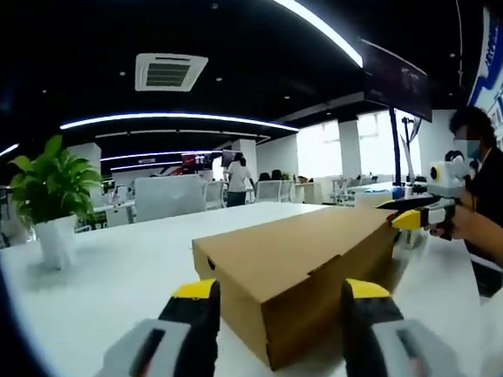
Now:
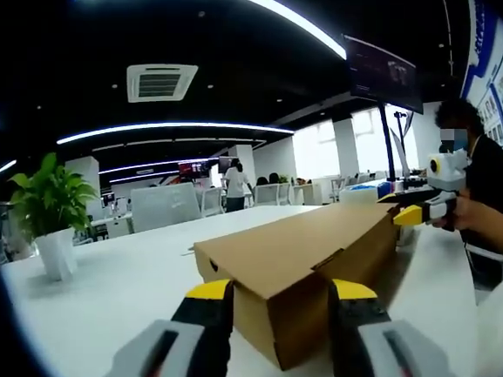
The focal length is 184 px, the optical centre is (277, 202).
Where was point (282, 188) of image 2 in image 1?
[284, 185]
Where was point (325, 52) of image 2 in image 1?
[338, 54]
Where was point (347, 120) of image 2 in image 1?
[352, 122]
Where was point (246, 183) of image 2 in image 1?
[248, 178]
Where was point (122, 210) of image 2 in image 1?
[122, 198]
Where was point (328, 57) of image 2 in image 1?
[340, 59]
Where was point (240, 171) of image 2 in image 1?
[243, 165]
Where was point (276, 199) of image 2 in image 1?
[278, 196]
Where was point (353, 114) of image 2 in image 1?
[359, 116]
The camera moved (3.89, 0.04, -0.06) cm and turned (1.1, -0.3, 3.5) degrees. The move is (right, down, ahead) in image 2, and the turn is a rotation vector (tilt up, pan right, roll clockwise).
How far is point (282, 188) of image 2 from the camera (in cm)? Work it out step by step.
Same point in image 1: (284, 185)
Lens distortion: small
Corrected for the turn = (284, 185) rotated by (-1.1, 0.3, -3.5) degrees = (284, 188)
Disparity in x = 284 − 282 = 2 px, too small to triangulate
Estimated depth ≈ 344.1 cm
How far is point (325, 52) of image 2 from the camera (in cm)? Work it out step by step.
Same point in image 1: (338, 54)
Lens distortion: too large to triangulate
Estimated depth ≈ 206.8 cm
